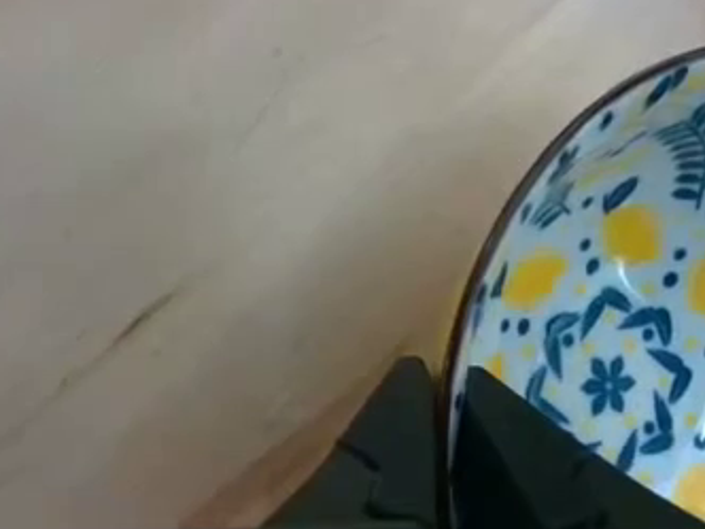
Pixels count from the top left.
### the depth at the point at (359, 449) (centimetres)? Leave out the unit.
7.4

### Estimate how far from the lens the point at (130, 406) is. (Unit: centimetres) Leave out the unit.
13.2

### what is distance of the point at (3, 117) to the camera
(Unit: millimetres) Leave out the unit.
131

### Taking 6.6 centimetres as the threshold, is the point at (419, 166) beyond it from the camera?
Yes.

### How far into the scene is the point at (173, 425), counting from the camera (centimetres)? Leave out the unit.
13.4

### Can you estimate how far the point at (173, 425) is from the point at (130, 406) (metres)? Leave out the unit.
0.009

